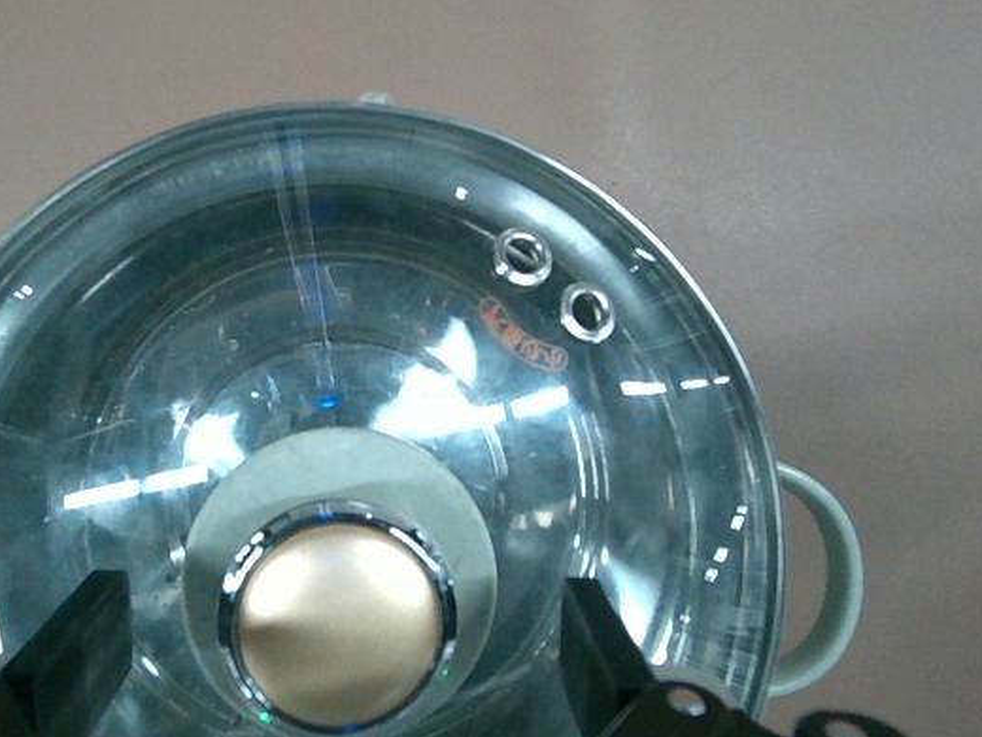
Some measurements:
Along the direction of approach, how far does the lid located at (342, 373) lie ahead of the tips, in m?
The lid located at (342, 373): 0.039 metres.
